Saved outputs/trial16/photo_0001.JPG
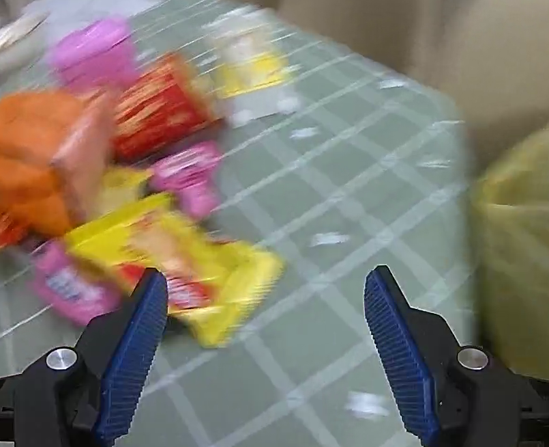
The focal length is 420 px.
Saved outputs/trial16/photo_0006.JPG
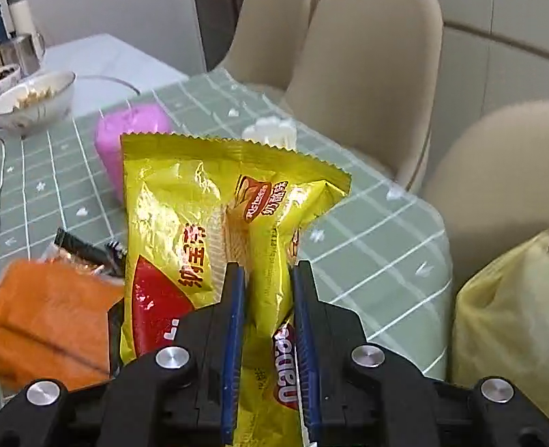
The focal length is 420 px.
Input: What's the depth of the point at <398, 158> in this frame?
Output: About 949 millimeters.
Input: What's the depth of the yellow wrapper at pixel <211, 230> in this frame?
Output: About 139 millimeters.
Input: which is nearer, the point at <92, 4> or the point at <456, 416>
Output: The point at <456, 416>.
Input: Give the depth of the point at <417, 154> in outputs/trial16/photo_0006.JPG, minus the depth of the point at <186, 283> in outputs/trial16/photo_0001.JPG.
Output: 643 millimeters.
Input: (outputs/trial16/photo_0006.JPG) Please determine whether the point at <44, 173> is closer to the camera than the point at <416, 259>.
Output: No.
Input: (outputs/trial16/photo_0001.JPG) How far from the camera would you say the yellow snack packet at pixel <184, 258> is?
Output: About 252 millimeters.
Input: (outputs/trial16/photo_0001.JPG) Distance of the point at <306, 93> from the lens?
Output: About 370 millimeters.
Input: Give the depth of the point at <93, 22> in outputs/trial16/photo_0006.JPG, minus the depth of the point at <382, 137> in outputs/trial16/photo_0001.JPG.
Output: 1498 millimeters.
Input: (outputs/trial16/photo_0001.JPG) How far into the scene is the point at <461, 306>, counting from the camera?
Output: About 231 millimeters.
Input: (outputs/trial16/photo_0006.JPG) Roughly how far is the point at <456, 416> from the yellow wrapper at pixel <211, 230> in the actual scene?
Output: About 95 millimeters.
